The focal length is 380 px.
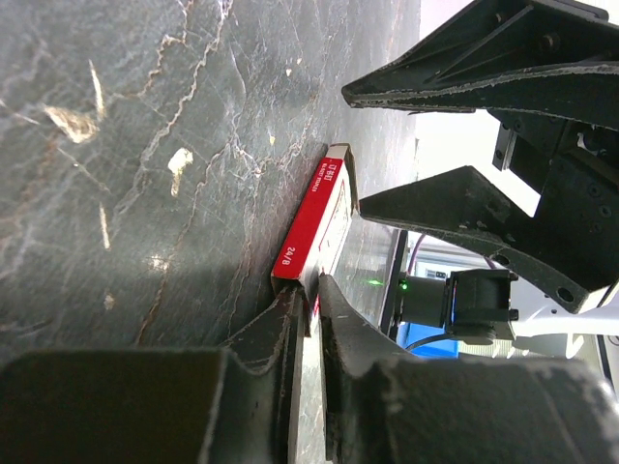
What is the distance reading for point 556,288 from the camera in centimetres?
17.8

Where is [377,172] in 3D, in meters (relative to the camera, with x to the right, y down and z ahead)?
(0.052, -0.050, 0.316)

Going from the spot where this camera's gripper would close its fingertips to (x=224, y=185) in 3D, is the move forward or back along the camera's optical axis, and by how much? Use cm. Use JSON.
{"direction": "back", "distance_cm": 5.0}

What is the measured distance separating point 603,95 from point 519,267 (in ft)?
0.306

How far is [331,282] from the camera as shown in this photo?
0.140 meters

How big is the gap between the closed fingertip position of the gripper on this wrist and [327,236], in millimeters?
20

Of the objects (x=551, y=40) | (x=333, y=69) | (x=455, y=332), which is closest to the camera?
(x=551, y=40)

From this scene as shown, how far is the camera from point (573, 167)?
0.164 meters

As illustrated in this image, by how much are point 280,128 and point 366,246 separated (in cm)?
19.0

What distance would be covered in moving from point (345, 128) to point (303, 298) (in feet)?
0.355

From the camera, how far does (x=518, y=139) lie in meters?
0.206

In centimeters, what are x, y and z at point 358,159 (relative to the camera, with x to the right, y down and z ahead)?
(2.7, -4.7, 24.3)

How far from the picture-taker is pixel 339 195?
16.7cm

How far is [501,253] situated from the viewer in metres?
0.192

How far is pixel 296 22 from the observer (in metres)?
0.130

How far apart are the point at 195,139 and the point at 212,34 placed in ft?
0.082

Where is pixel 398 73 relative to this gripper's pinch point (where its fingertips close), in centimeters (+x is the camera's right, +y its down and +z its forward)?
(3.9, -8.9, 1.5)

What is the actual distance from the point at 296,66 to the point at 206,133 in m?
0.061

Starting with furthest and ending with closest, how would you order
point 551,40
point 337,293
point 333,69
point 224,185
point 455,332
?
1. point 455,332
2. point 333,69
3. point 551,40
4. point 337,293
5. point 224,185

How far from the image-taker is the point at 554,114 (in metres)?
0.133

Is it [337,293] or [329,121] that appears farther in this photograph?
[329,121]

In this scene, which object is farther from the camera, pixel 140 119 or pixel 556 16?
pixel 556 16

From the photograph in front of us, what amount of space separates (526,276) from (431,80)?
10.9 centimetres

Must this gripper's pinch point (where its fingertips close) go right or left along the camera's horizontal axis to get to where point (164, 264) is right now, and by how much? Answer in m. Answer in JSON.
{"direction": "left", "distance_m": 0.030}

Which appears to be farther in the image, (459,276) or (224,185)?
(459,276)

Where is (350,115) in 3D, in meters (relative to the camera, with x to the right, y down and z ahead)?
(0.020, -0.066, 0.212)

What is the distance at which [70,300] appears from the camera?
0.060 meters
